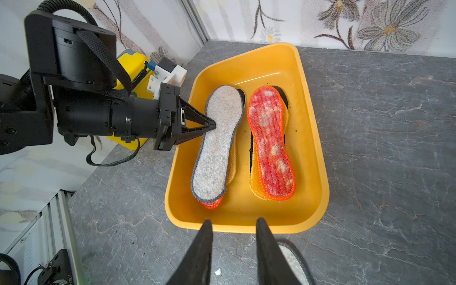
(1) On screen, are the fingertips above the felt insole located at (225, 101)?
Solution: No.
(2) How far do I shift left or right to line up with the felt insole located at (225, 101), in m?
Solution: I'd say 0.015 meters to the left.
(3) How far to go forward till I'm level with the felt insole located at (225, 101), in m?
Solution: About 0.285 meters, forward only.
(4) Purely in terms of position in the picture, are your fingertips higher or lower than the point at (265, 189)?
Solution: In the picture, the fingertips appear lower than the point at (265, 189).
